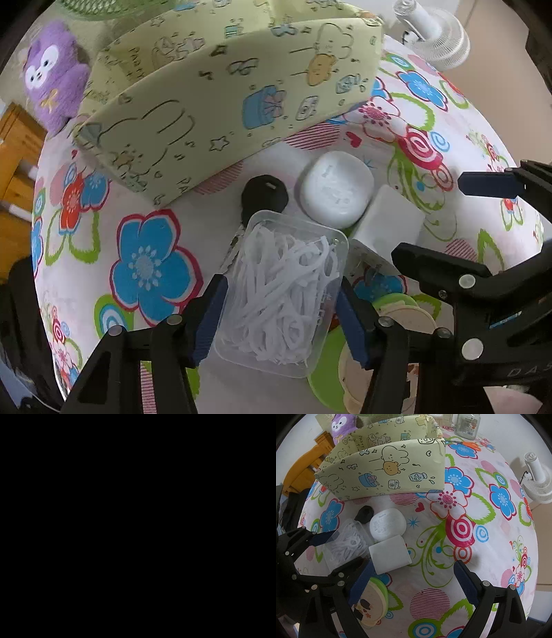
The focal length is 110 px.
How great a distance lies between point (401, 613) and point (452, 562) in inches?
4.21

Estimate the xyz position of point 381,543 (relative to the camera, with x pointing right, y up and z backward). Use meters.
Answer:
(-0.040, -0.014, -0.129)

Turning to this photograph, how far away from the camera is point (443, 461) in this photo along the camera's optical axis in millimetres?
98

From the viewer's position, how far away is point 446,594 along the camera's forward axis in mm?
126

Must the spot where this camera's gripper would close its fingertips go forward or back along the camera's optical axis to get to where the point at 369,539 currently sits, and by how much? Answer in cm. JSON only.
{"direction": "forward", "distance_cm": 2.3}

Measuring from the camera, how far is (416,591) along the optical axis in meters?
0.13

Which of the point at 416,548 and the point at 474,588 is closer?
the point at 474,588

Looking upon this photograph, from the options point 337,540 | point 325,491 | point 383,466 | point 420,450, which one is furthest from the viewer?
point 325,491

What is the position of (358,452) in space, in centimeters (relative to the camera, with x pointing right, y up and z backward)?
(-6.1, 8.8, -8.2)

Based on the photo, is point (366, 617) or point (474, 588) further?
point (366, 617)

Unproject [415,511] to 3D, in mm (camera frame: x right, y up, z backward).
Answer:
(4, 32, -162)

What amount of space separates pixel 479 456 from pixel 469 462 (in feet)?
0.22

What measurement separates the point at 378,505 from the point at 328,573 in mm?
170

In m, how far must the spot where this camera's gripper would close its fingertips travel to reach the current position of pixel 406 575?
0.03

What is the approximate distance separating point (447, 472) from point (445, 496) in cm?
6.1

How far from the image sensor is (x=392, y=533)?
13.8 cm

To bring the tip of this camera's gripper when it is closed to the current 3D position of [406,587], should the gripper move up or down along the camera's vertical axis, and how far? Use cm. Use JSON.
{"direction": "down", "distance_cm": 4.1}

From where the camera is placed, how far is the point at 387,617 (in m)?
0.12

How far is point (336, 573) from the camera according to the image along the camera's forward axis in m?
0.09

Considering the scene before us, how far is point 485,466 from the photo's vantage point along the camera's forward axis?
180 millimetres

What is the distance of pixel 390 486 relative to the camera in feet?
0.48

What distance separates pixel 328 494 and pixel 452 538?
0.31 metres

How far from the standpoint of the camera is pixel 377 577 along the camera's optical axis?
140 mm

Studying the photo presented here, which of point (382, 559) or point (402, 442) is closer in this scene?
point (402, 442)

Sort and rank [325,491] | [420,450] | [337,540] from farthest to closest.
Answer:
[325,491] > [337,540] > [420,450]

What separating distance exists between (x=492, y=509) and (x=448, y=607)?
178 mm

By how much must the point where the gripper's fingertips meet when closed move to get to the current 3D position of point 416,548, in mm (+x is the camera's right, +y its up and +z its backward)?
(3, 13, -18)
